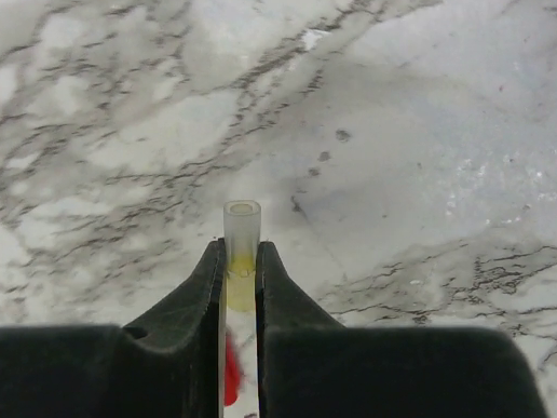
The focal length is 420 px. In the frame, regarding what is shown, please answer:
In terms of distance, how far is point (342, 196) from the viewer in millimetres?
172

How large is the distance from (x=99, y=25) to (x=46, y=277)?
0.131 meters

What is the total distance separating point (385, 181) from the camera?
167 millimetres

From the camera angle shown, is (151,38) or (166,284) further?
(166,284)

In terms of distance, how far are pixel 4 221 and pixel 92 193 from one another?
57mm

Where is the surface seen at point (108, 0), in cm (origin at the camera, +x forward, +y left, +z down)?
(16.4, 6.8, -8.4)

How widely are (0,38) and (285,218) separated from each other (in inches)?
5.86

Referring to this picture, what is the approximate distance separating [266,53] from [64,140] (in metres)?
0.102

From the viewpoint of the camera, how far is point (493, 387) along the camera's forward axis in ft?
0.105

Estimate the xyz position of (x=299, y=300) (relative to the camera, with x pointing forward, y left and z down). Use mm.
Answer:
(92, -4, 20)

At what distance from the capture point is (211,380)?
0.269 ft

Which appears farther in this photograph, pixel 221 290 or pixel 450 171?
pixel 450 171

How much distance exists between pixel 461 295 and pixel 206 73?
0.137m

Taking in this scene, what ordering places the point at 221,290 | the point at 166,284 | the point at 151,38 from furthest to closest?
the point at 166,284 → the point at 151,38 → the point at 221,290

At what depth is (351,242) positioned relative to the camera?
0.178 m

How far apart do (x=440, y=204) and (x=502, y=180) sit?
0.076 feet

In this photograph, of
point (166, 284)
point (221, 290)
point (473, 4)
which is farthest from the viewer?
point (166, 284)

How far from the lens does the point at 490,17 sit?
0.466ft

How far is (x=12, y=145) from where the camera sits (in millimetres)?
196

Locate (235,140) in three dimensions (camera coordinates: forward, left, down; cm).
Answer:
(17.3, 1.8, -2.8)

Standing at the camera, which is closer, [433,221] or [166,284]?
[433,221]

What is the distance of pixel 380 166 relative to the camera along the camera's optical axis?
0.166 m

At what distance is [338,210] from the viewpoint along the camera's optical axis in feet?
0.573
